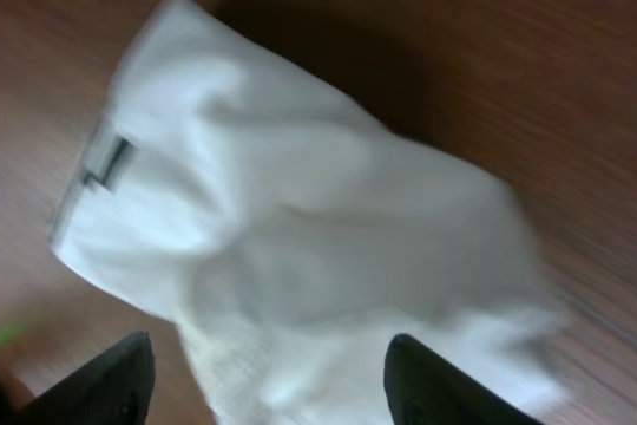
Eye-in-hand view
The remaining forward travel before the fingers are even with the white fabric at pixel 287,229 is 5.6 cm.
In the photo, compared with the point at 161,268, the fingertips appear lower.
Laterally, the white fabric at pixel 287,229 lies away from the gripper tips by 0.7 cm right.
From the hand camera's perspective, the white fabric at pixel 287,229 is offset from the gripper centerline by 0.5 cm up.
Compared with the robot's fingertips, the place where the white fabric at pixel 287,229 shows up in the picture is higher.
